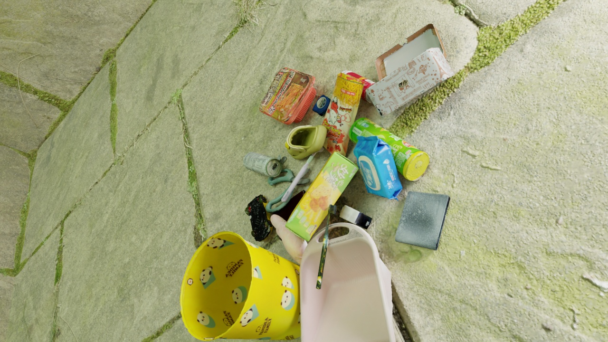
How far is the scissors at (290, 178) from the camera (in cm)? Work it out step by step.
Edges: (266, 209), (309, 168)
True size across the line of sight ≈ 17.0 cm
Apparent size = sqrt((309 - 266)^2 + (209 - 168)^2) = 59 px
Focal length ≈ 440 px
Distance = focal length * true size / apparent size = 440 * 17.0 / 59 = 126.8 cm
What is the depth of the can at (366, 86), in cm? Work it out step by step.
Edges: (342, 71), (370, 86)
True size across the line of sight ≈ 8.5 cm
Apparent size = sqrt((370 - 342)^2 + (86 - 71)^2) = 32 px
Distance = focal length * true size / apparent size = 440 * 8.5 / 32 = 116.9 cm
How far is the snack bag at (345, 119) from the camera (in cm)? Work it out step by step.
Edges: (351, 76), (330, 153)
True size across the line of sight ≈ 21.0 cm
Apparent size = sqrt((351 - 330)^2 + (153 - 76)^2) = 80 px
Distance = focal length * true size / apparent size = 440 * 21.0 / 80 = 115.5 cm
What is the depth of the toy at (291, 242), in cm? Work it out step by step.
Edges: (270, 219), (302, 253)
True size across the line of sight ≈ 11.9 cm
Apparent size = sqrt((302 - 270)^2 + (253 - 219)^2) = 47 px
Distance = focal length * true size / apparent size = 440 * 11.9 / 47 = 111.4 cm
